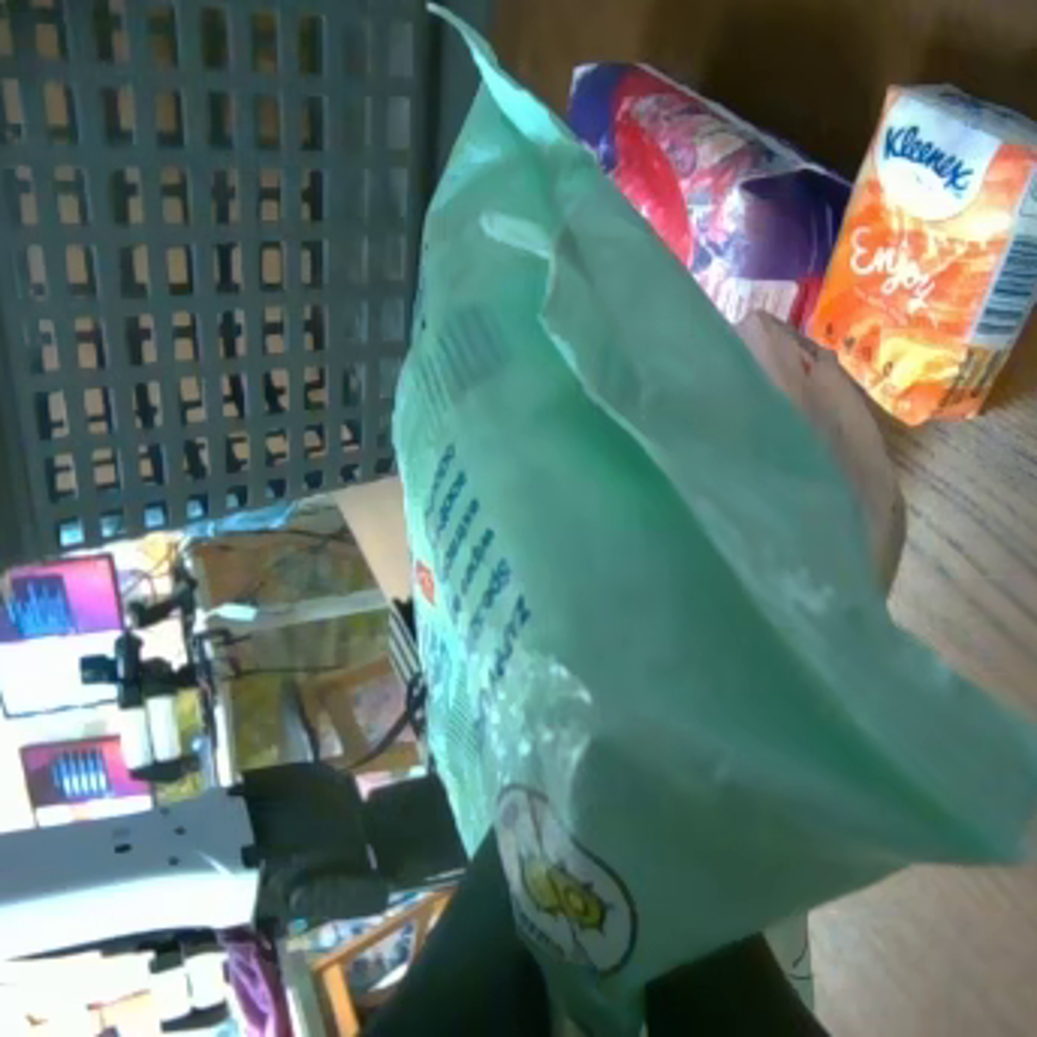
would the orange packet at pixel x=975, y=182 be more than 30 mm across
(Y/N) Y
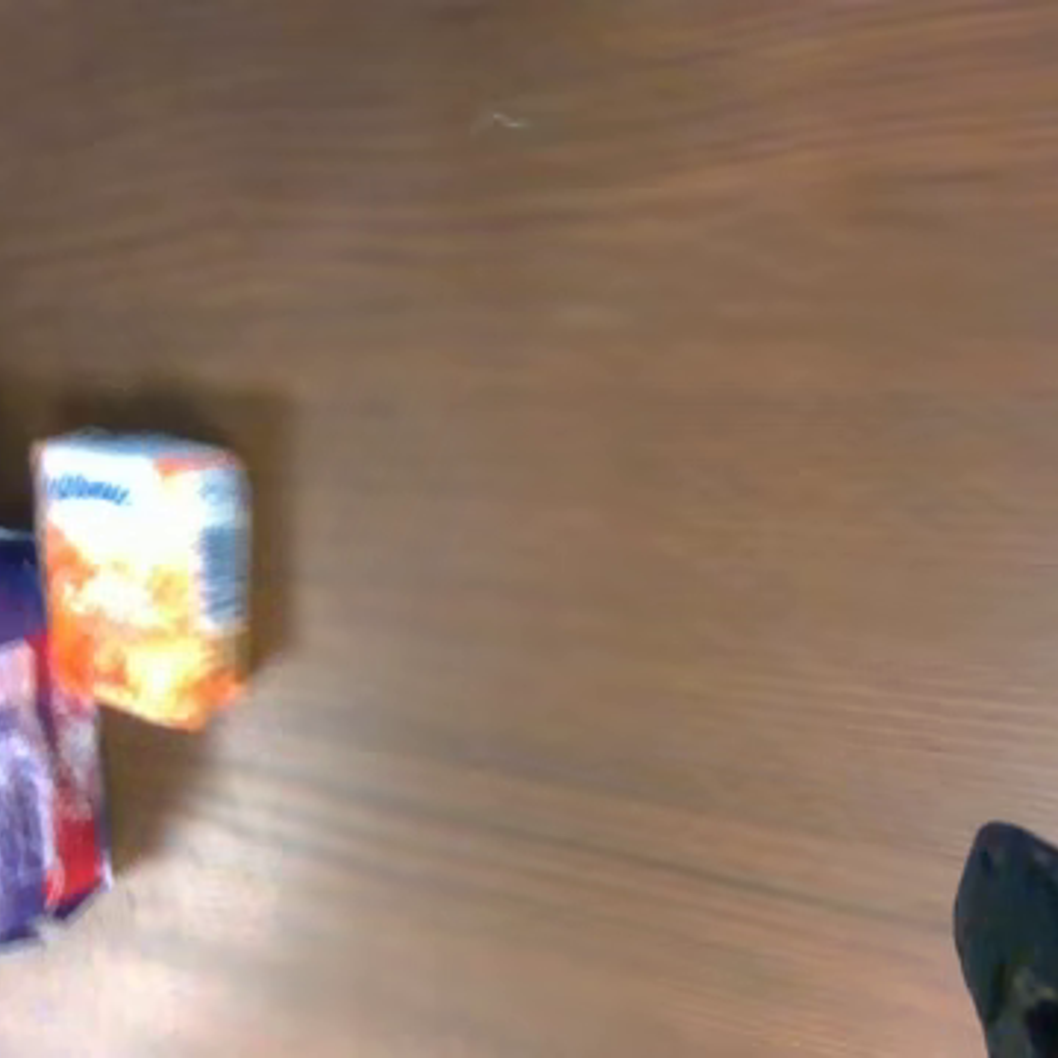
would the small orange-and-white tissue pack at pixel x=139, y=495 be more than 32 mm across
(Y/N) Y
